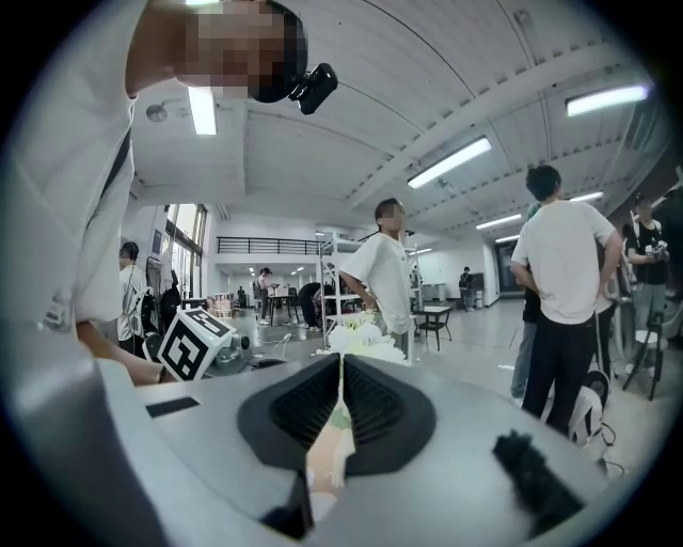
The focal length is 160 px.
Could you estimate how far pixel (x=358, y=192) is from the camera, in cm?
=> Somewhere near 284.9 cm.
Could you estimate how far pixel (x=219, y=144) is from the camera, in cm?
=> Somewhere near 137.3 cm.
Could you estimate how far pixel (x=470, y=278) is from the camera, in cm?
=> Somewhere near 467.2 cm.
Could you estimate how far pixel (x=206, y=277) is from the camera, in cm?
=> Somewhere near 498.4 cm.
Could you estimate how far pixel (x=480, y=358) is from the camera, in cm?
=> Somewhere near 173.8 cm.
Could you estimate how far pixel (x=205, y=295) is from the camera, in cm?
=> Somewhere near 495.2 cm.
